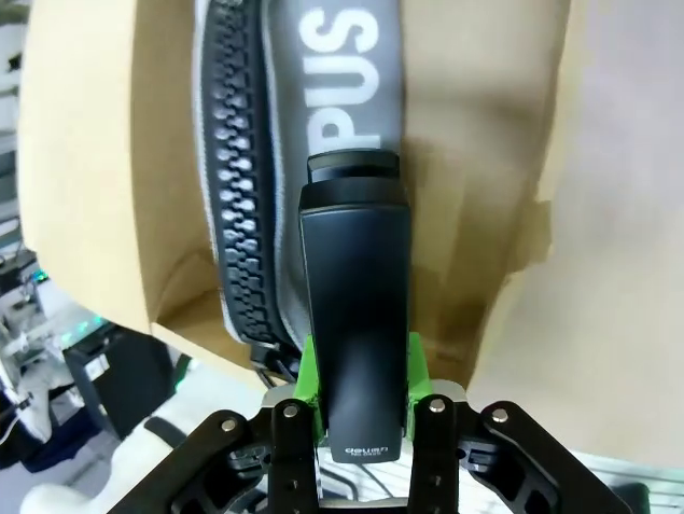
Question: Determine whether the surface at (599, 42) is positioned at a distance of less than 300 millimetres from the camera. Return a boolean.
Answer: True

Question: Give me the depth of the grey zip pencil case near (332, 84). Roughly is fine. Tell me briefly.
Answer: I'd say 170 millimetres.

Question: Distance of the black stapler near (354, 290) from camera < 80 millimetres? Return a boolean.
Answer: False

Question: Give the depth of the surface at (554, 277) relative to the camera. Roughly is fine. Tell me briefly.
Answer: The surface at (554, 277) sits about 198 millimetres away.

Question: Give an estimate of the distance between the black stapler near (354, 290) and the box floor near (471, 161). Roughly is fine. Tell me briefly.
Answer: I'd say 123 millimetres.

